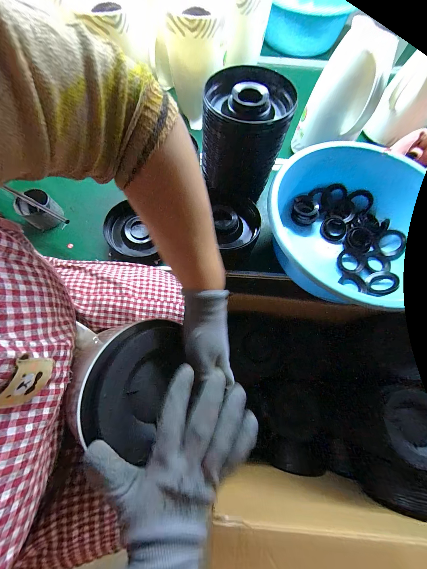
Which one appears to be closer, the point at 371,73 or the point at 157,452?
the point at 157,452

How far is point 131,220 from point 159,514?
49.9 cm

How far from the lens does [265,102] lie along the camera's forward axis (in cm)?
36.6

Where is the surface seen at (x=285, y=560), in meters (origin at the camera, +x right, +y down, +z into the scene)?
(0.121, 0.467, 0.356)

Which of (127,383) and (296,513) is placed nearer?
(127,383)

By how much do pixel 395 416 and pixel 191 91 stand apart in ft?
3.569

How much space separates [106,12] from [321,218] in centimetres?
65.6

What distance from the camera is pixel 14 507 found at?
0.148m

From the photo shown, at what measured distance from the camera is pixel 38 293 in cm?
19.2

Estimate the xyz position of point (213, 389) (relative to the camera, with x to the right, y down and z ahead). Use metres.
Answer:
(0.000, 0.102, 0.206)

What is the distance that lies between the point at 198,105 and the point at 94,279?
777 millimetres

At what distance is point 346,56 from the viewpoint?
464mm

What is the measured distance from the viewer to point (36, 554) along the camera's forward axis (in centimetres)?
24.2

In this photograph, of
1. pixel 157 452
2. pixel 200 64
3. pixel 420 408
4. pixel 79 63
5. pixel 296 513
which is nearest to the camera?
pixel 79 63

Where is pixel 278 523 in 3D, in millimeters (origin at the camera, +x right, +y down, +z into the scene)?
(113, 416, 367)

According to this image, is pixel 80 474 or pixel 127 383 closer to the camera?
pixel 127 383

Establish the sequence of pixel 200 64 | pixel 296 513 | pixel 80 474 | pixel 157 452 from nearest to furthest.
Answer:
pixel 157 452 → pixel 80 474 → pixel 296 513 → pixel 200 64

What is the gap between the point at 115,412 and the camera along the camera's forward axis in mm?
207

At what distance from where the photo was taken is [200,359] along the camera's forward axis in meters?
0.241

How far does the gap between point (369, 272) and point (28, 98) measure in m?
0.608

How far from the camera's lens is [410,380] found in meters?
0.468

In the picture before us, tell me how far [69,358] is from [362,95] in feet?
2.411

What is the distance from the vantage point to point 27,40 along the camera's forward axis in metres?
0.126
